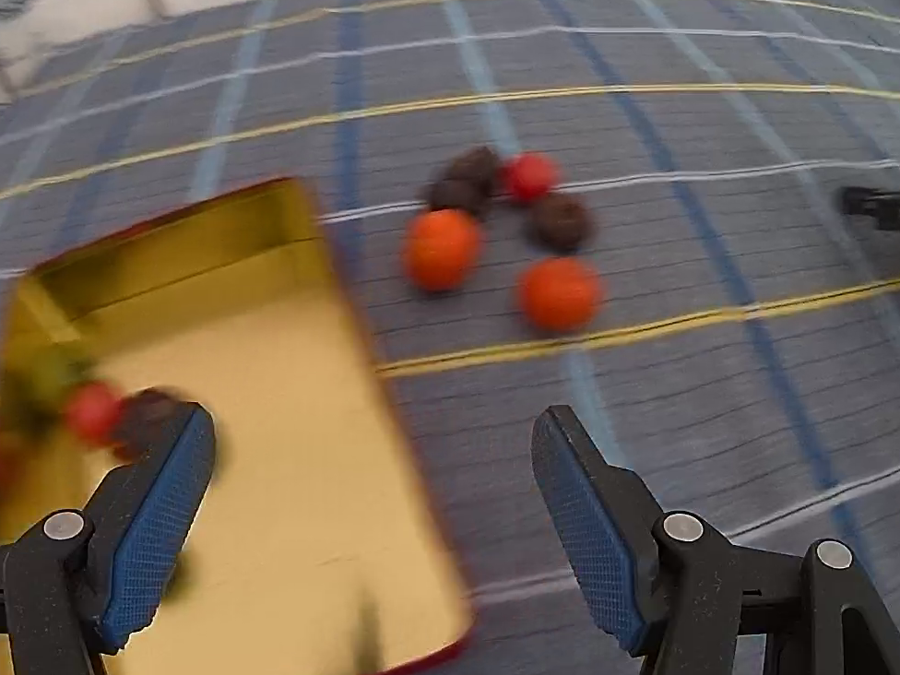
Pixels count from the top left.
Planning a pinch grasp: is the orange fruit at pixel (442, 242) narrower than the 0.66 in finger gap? no
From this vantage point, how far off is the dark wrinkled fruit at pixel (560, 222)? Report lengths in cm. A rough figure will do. ~28 cm
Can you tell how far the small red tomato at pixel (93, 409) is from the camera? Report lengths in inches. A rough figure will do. ~9 in
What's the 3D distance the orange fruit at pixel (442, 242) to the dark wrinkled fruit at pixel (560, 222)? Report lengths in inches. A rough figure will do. ~3 in
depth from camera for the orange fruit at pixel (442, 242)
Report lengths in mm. ~266 mm
